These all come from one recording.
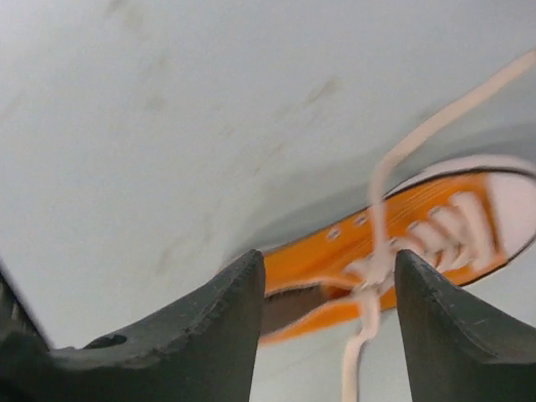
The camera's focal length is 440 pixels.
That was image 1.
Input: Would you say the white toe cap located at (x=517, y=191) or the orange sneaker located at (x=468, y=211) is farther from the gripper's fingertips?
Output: white toe cap
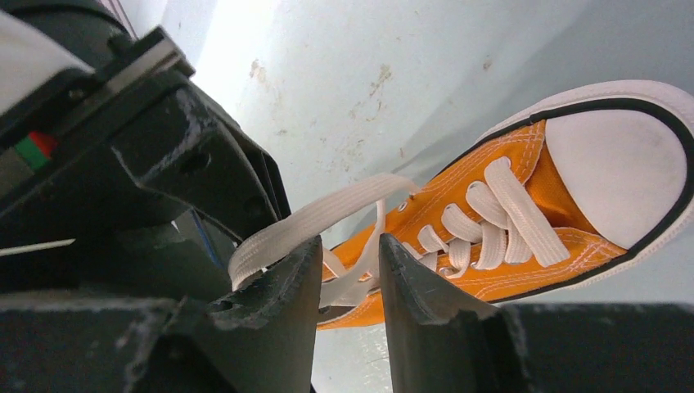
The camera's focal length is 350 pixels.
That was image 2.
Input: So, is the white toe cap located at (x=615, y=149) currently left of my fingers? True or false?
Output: false
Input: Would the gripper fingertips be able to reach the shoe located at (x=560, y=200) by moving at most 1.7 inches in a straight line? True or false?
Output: false
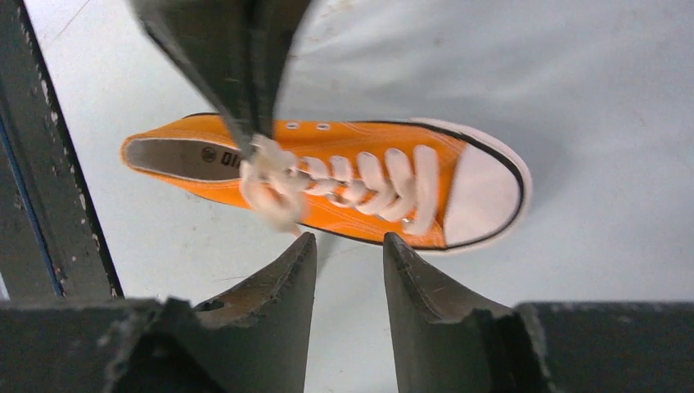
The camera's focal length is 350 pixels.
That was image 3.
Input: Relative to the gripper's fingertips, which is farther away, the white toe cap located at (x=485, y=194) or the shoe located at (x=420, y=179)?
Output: white toe cap
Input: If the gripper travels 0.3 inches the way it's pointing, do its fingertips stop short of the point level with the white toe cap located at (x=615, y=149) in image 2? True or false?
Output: true
